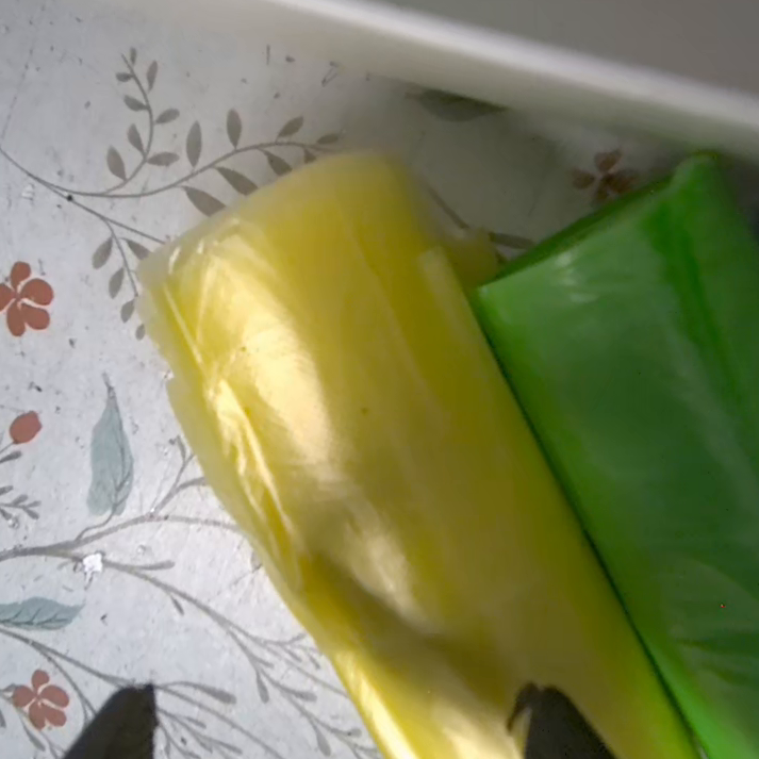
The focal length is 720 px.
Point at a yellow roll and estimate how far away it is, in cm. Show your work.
Pixel: (351, 422)
Endpoints: (310, 631), (571, 513)
Size in pixels = √((571 - 310)² + (631 - 513)²) = 286 px
Actual size ≈ 4.5 cm
Distance from the camera = focal length × actual size / size in pixels = 720 × 4.5 / 286 = 11.3 cm
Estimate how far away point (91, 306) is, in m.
0.17
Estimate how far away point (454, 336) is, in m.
0.11
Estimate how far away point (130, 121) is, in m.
0.16
